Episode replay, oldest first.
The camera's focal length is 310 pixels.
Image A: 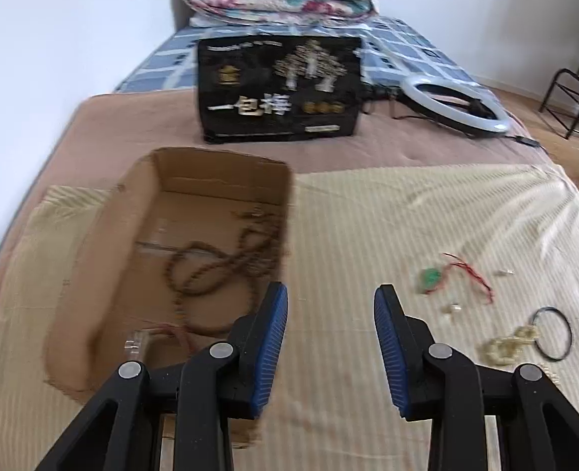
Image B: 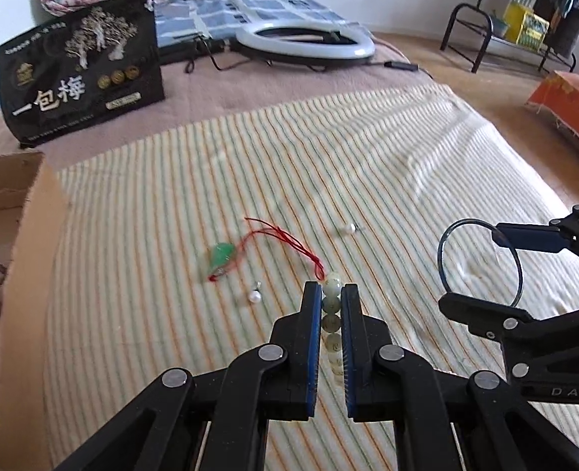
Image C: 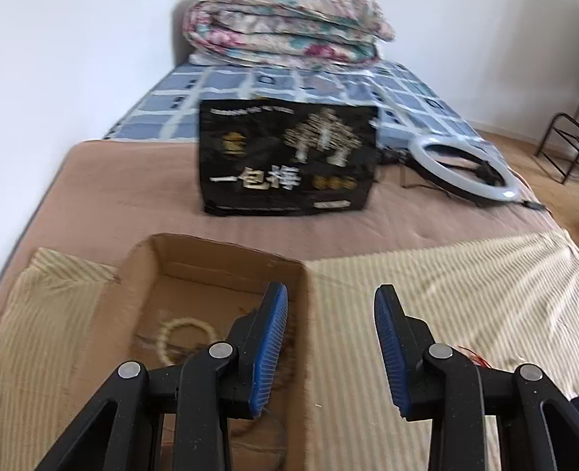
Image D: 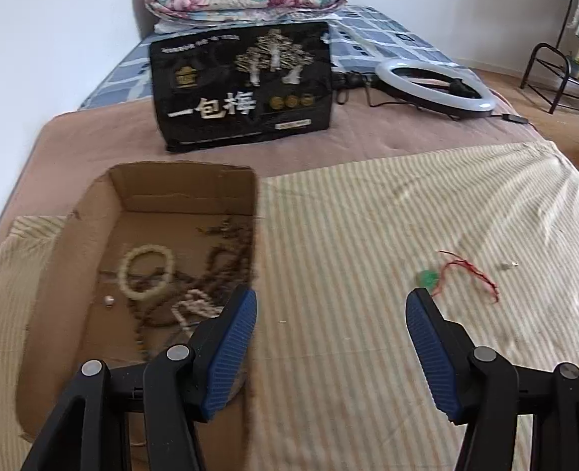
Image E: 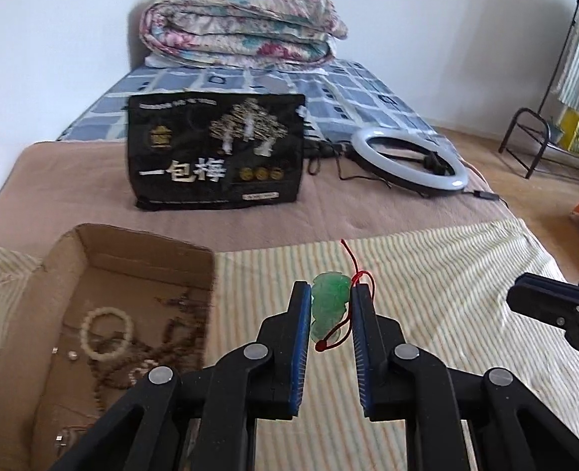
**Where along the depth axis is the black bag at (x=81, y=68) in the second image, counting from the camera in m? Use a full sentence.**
The black bag at (x=81, y=68) in the second image appears at a camera distance of 0.280 meters.

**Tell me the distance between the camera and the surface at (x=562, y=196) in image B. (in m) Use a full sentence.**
The surface at (x=562, y=196) in image B sits 0.813 meters from the camera.

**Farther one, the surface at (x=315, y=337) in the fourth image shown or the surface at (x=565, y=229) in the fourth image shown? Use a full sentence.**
Between the surface at (x=315, y=337) in the fourth image shown and the surface at (x=565, y=229) in the fourth image shown, the more distant from the lens is the surface at (x=565, y=229) in the fourth image shown.

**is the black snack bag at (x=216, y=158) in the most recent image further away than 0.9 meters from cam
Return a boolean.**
False

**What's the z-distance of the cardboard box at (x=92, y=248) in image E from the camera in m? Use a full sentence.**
The cardboard box at (x=92, y=248) in image E is at a depth of 0.287 meters.

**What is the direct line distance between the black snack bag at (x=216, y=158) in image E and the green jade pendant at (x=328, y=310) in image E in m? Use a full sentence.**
Measured in 3D, the distance from the black snack bag at (x=216, y=158) in image E to the green jade pendant at (x=328, y=310) in image E is 0.306 meters.

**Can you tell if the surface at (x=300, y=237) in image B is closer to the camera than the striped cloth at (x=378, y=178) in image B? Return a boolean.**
True

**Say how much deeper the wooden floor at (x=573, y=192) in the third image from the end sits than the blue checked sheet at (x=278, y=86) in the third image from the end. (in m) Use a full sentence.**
The additional distance from the camera to the wooden floor at (x=573, y=192) in the third image from the end, beyond the blue checked sheet at (x=278, y=86) in the third image from the end, is 0.445 meters.

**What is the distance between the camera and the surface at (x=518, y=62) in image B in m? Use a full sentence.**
Along the camera's viewing axis, the surface at (x=518, y=62) in image B is 1.794 meters out.

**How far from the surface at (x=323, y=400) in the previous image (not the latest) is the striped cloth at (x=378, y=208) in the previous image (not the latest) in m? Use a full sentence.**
The surface at (x=323, y=400) in the previous image (not the latest) lies at a distance from the striped cloth at (x=378, y=208) in the previous image (not the latest) of about 0.204 meters.

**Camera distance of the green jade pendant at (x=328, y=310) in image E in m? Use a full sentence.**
Seen from the camera, the green jade pendant at (x=328, y=310) in image E lies at a depth of 0.134 meters.

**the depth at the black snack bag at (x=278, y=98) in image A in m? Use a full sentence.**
The black snack bag at (x=278, y=98) in image A has a depth from the camera of 0.405 meters.

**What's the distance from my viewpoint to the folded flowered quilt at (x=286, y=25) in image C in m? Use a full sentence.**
From the lens, the folded flowered quilt at (x=286, y=25) in image C is about 0.892 meters away.

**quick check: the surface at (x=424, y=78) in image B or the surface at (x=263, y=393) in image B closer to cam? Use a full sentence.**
Looking at the surface at (x=424, y=78) in image B and the surface at (x=263, y=393) in image B, what sits nearer the lens is the surface at (x=263, y=393) in image B.

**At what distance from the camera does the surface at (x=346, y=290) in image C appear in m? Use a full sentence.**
The z-distance from the camera to the surface at (x=346, y=290) in image C is 0.341 meters.

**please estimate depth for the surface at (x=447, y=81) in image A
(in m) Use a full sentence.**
The z-distance from the camera to the surface at (x=447, y=81) in image A is 0.610 meters.

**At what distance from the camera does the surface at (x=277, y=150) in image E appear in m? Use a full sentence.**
Looking through the camera, the surface at (x=277, y=150) in image E is about 0.396 meters away.

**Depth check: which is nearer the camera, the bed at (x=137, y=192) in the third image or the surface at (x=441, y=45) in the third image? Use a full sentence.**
For the bed at (x=137, y=192) in the third image versus the surface at (x=441, y=45) in the third image, closer to the camera is the bed at (x=137, y=192) in the third image.

